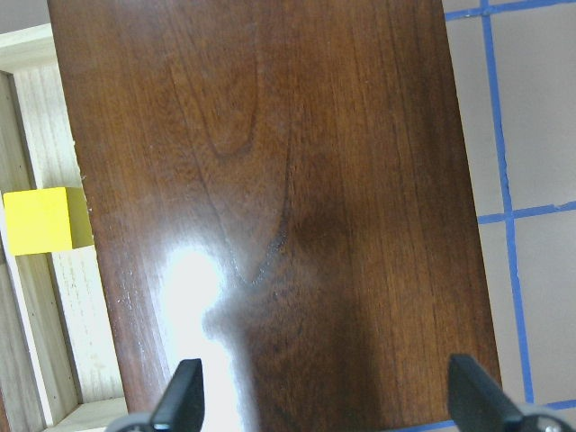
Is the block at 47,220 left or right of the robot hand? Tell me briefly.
left

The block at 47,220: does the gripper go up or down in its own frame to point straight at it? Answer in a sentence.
You'd move up.

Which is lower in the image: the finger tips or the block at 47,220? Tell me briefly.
The finger tips are lower in the image.

